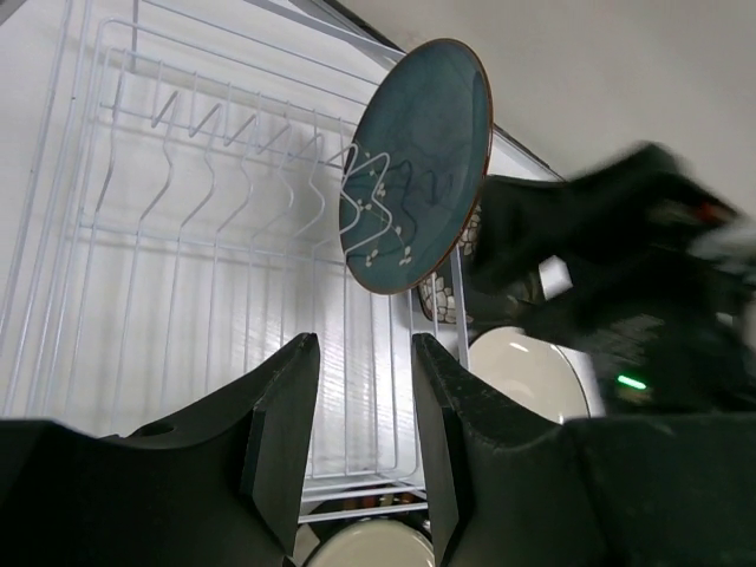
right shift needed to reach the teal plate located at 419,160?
yep
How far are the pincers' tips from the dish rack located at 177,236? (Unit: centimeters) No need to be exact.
The dish rack located at 177,236 is 31 centimeters away.
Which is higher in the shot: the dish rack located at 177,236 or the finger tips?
The dish rack located at 177,236 is higher in the shot.
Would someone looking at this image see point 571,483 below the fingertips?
Yep.
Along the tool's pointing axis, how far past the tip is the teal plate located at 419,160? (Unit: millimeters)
The teal plate located at 419,160: 235 millimeters.
